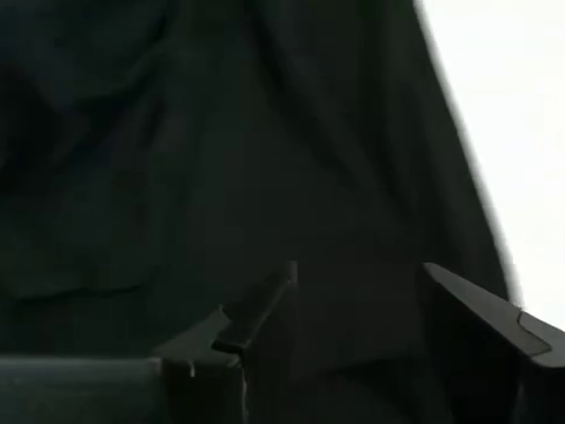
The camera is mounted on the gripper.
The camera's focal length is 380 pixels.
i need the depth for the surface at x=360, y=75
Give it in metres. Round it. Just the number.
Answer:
0.22
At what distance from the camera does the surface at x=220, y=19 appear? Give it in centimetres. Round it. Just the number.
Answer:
23
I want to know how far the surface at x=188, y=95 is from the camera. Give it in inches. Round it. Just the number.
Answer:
8
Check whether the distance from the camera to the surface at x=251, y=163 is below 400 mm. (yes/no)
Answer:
Yes
